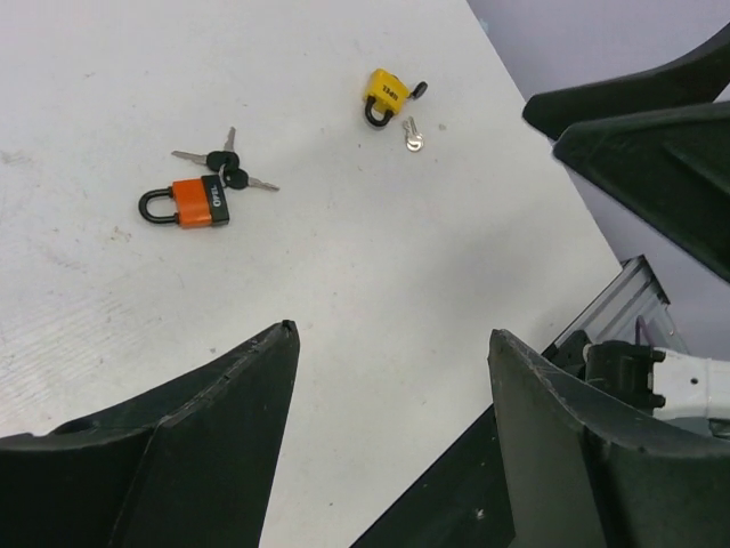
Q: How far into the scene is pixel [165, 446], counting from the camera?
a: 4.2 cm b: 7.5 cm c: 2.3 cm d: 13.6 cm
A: b
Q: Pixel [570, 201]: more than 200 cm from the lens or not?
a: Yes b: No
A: b
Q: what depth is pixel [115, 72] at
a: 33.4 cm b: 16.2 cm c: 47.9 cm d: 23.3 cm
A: c
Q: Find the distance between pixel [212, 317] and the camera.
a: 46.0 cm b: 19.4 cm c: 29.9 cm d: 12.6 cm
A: a
